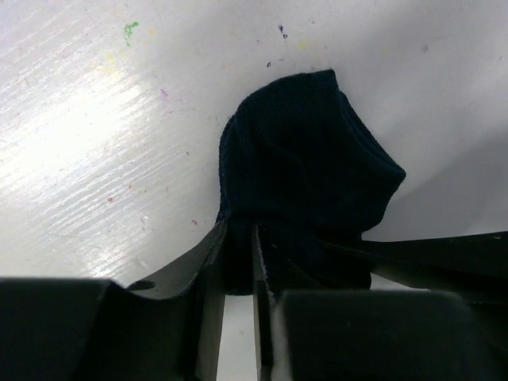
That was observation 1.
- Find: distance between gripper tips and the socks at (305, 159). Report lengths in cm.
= 4.7
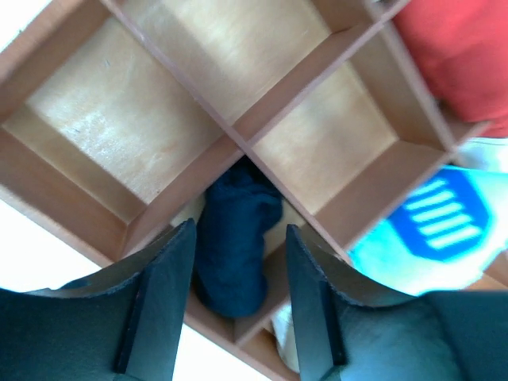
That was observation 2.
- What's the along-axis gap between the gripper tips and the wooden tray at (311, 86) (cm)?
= 4.7
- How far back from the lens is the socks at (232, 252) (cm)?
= 16.5
